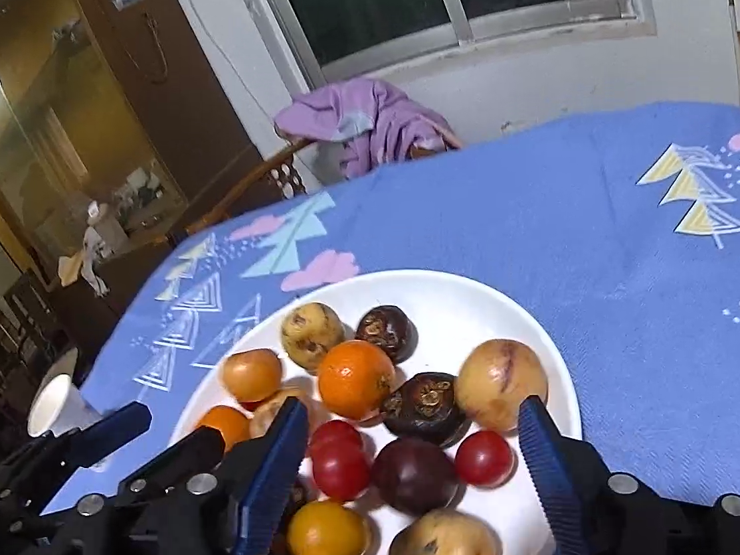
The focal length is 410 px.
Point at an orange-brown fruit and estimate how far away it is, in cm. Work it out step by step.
Pixel: (499, 374)
Endpoints: (466, 413), (536, 353)
Apparent span = √((536 − 466)² + (413 − 353)²) = 92 px
Physical span ≈ 4.3 cm
Depth = focal length × physical span / apparent span = 410 × 4.3 / 92 = 19.2 cm
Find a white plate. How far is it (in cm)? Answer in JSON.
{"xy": [552, 364], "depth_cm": 19.0}
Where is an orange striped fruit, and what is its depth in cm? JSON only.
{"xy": [252, 374], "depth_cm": 22.5}
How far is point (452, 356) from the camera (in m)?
0.248
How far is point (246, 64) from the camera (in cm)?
111.9
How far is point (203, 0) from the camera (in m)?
0.940
